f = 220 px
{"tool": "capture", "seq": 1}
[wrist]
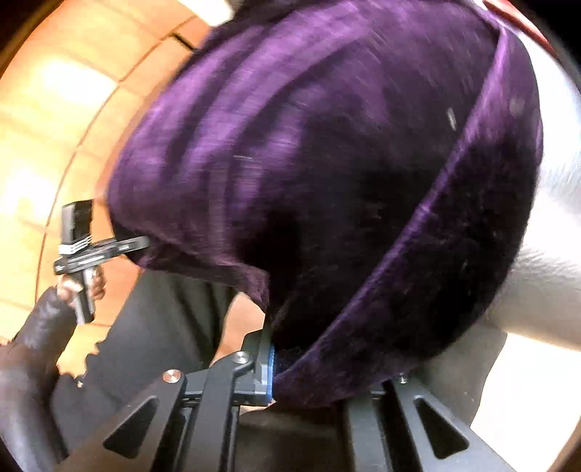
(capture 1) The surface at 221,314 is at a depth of 318 millimeters.
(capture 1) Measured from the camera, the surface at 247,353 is 87 millimeters away.
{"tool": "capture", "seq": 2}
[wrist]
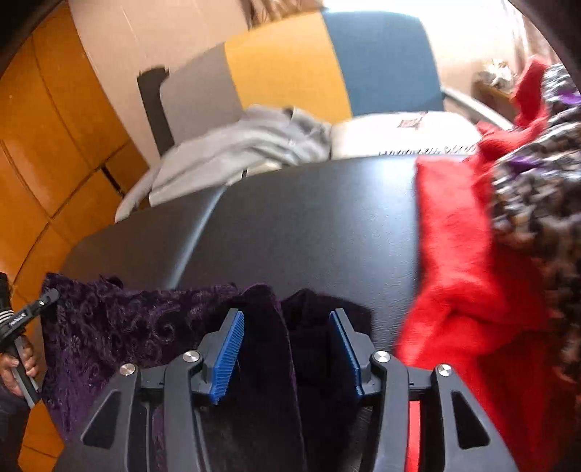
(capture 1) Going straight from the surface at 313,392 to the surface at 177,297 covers 278 millimeters.
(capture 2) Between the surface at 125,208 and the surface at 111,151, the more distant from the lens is the surface at 111,151.
